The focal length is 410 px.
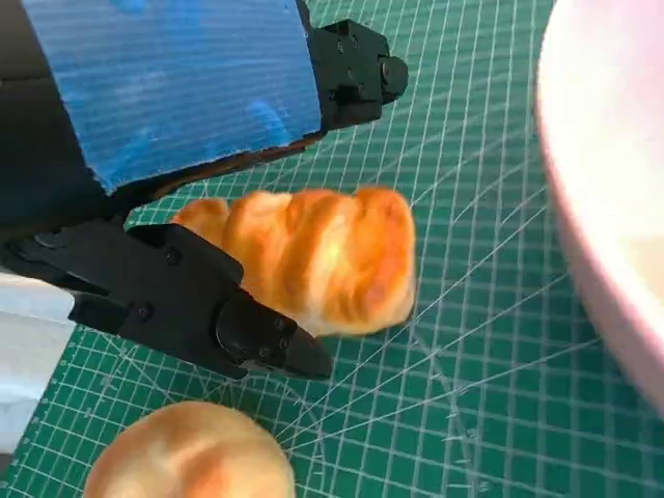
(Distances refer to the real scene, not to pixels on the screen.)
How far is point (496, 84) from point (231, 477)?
0.22 meters

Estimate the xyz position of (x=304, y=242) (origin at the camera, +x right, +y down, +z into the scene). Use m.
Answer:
(-0.009, -0.003, 0.143)

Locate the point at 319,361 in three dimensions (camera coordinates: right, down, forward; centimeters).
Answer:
(-0.3, 3.1, 11.4)

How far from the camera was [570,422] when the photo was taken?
13.7cm

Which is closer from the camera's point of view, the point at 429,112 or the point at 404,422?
the point at 404,422

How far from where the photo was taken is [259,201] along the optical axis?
15.3 cm

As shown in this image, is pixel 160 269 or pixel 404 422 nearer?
pixel 160 269

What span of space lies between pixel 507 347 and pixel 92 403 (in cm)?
19.7

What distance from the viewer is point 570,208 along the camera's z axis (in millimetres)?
68

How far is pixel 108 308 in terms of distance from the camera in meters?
0.08

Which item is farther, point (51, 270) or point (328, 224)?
point (328, 224)

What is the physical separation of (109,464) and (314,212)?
10.5 cm

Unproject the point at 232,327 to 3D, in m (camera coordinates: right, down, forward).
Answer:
(-0.022, 0.017, 0.093)

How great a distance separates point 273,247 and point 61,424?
0.511 feet

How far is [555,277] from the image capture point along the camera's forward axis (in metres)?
0.16

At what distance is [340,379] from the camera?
16.9 centimetres

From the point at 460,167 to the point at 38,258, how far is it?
17.8 cm

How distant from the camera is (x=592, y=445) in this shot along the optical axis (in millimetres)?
132

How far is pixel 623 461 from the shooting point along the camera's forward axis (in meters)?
0.13

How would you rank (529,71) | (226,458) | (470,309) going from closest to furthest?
(226,458) → (470,309) → (529,71)

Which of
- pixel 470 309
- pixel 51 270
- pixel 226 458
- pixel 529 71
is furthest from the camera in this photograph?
pixel 529 71

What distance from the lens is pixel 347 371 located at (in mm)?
169

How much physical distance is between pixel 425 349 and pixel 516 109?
0.13m
